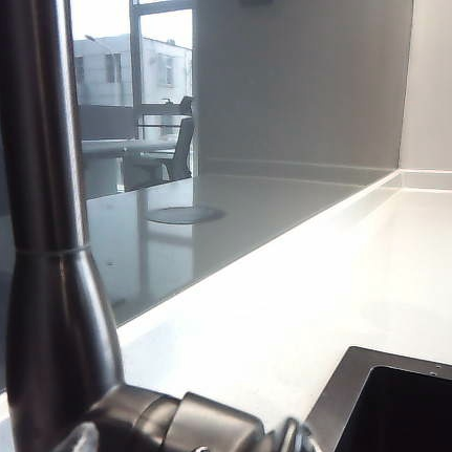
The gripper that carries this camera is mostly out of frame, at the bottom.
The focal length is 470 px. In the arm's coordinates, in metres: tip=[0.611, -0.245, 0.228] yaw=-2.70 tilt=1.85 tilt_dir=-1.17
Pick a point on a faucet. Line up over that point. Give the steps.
Faucet: at (193, 448)
Where the gripper would land: below the picture
Offset right in the picture ≈ -0.008 m
Offset up in the picture ≈ 0.040 m
Picture right, in the arm's axes = (cos(yaw), sin(yaw)) = (cos(-2.70), sin(-2.70)) = (-0.904, -0.427)
Picture up, in the arm's axes = (-sin(yaw), cos(yaw)) = (0.427, -0.904)
Move = offset right · picture right + offset up · picture up = -0.008 · (-0.904, -0.427) + 0.040 · (0.427, -0.904) = (0.024, -0.033) m
New position = tip + move = (0.611, -0.245) + (0.024, -0.033) = (0.635, -0.278) m
Length of the move = √(0.024² + (-0.033)²) = 0.041 m
Lined up already (within 0.02 m)? 0.041 ≥ 0.02, so no
